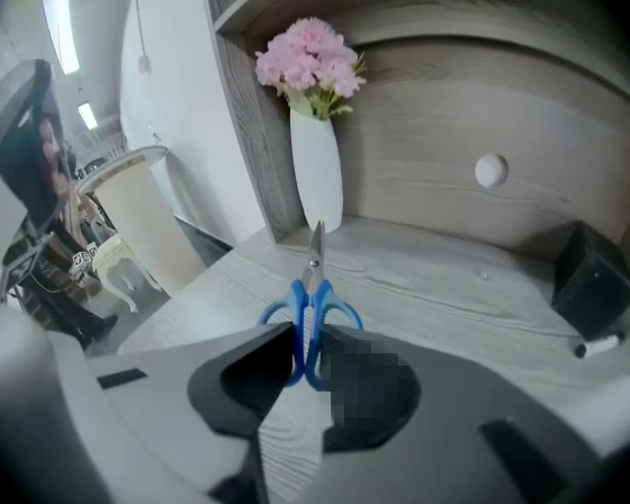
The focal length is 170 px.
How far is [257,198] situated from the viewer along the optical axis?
0.831 ft

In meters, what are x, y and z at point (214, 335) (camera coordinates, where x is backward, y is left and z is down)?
(-0.177, 0.120, 0.103)

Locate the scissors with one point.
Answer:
(308,294)

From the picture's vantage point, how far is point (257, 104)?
18.4cm

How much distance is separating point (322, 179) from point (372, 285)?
0.546 ft

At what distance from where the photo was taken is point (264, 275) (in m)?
0.246

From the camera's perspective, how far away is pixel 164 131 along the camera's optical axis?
25.64 inches

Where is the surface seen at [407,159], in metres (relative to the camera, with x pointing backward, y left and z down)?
(-0.221, -0.143, -0.139)

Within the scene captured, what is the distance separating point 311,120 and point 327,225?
0.168 meters

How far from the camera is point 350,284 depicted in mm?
209

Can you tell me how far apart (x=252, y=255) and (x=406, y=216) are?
281 millimetres

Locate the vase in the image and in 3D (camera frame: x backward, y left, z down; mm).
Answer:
[315, 169], at (-232, -1, -120)

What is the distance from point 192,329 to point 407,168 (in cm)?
38.6

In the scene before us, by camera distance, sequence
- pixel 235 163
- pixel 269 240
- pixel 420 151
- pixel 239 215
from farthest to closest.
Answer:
pixel 239 215
pixel 235 163
pixel 269 240
pixel 420 151

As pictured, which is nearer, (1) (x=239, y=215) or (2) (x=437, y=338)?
(2) (x=437, y=338)

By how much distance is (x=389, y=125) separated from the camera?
202 mm

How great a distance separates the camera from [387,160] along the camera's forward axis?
0.239 meters

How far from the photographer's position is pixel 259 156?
0.731ft

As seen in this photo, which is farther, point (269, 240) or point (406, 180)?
point (269, 240)
